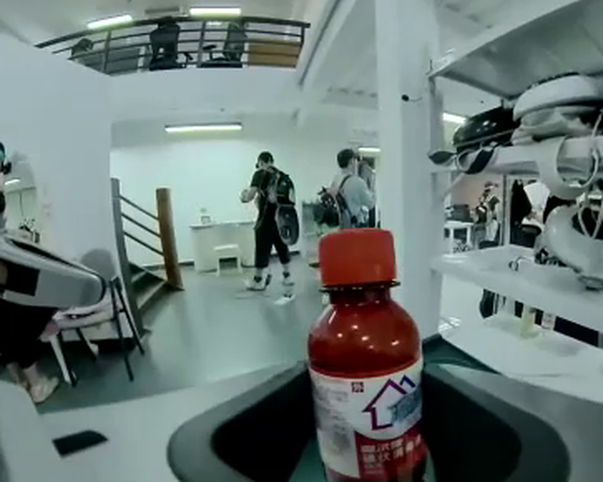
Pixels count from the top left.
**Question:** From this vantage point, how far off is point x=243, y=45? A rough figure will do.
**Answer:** Close to 325 cm.

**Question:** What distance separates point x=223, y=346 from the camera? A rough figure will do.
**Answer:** Roughly 191 cm.

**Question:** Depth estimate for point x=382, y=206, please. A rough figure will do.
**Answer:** Somewhere near 120 cm.

